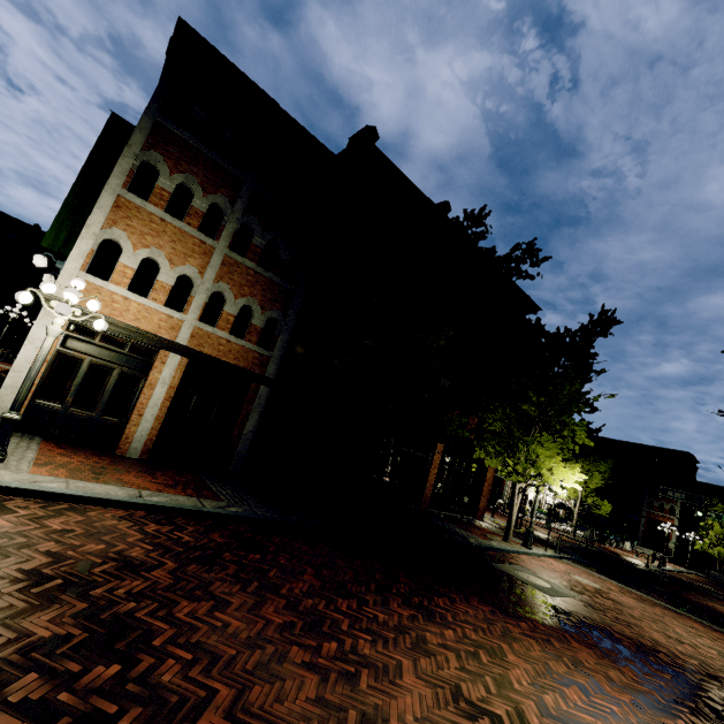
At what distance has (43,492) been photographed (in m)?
6.11

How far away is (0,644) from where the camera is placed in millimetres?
3123

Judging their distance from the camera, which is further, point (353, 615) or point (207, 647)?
point (353, 615)

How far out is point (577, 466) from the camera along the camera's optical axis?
16529 mm

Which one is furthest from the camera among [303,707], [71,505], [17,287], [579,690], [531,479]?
[17,287]

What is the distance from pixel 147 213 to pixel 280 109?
5686 mm

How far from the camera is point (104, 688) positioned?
3.01m

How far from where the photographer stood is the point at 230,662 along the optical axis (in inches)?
149

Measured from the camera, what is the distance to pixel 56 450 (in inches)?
341

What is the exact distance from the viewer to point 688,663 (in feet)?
27.6

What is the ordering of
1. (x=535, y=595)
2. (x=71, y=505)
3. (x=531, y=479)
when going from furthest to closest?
(x=531, y=479)
(x=535, y=595)
(x=71, y=505)

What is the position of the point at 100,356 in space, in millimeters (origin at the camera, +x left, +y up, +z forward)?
(7082, 164, 9997)

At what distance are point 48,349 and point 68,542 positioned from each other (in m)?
3.99

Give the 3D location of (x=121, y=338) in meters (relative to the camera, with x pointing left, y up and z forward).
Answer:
(6.65, 0.64, 10.20)

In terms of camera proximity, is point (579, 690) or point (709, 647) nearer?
point (579, 690)

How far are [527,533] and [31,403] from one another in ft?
61.9

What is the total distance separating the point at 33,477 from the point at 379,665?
6.61 m

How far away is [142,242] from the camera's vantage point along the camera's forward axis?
406 inches

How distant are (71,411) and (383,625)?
9.26 m

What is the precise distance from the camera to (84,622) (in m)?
3.68

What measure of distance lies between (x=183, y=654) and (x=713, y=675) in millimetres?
11347

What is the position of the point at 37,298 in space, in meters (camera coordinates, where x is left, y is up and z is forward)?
(42.19, 8.27, 47.98)

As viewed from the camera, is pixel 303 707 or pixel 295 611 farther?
pixel 295 611
